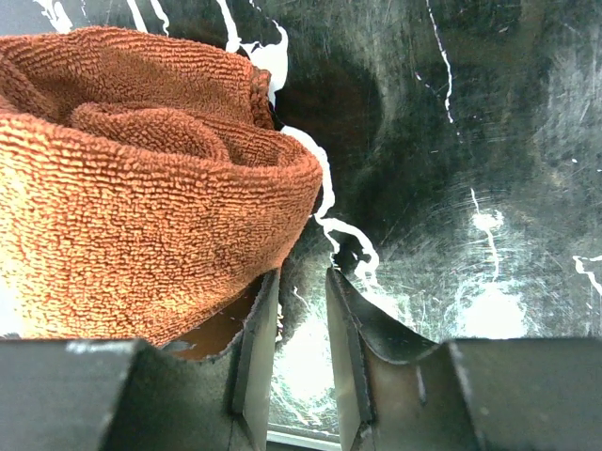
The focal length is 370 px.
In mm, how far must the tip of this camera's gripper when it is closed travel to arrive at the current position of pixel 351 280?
21

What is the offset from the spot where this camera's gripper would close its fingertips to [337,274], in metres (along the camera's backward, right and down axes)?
(0.016, 0.013, -0.003)

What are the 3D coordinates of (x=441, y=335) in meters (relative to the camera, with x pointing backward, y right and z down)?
(-0.150, 0.056, 0.043)

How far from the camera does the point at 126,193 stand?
74 millimetres

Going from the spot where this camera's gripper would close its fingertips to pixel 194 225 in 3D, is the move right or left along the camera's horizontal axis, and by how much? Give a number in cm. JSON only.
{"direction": "left", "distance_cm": 2.4}

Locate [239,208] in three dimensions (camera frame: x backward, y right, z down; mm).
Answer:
(-89, -16, -5)

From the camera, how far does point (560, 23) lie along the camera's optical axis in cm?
8.8

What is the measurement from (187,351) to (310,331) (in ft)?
0.37

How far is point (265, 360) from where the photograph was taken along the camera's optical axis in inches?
4.19

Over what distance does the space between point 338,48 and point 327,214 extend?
0.06 meters

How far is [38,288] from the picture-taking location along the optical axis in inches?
3.09

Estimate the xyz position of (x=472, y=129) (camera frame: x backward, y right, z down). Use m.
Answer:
(-0.107, 0.049, -0.029)

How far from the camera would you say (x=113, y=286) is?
0.275ft

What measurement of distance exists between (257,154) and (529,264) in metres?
0.10

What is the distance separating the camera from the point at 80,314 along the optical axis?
0.276ft

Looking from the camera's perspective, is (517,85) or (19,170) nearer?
(19,170)

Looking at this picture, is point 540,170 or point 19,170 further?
point 540,170

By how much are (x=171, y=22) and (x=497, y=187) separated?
11.8cm

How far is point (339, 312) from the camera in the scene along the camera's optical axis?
0.10 metres

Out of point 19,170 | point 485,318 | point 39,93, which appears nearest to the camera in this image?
point 19,170

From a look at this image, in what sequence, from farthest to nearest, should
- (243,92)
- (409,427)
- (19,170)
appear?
(243,92), (19,170), (409,427)

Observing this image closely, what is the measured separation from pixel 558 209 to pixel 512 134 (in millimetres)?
28

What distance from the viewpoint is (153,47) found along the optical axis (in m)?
0.10

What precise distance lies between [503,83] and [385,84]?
0.03 metres

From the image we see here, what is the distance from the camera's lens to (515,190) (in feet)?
0.36

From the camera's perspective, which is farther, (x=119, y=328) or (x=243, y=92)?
(x=243, y=92)

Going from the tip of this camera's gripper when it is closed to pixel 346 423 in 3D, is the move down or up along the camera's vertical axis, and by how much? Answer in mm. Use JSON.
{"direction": "down", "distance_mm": 26}
